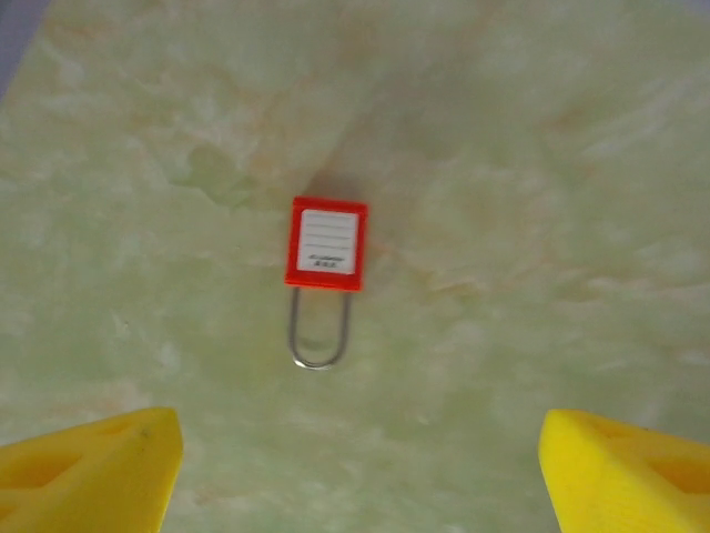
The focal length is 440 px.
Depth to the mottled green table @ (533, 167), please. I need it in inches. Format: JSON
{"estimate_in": 10.0}

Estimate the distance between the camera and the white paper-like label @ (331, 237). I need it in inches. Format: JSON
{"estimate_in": 8.6}

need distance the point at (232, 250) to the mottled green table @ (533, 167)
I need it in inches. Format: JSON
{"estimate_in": 7.0}

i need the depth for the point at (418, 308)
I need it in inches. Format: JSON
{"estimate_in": 9.5}

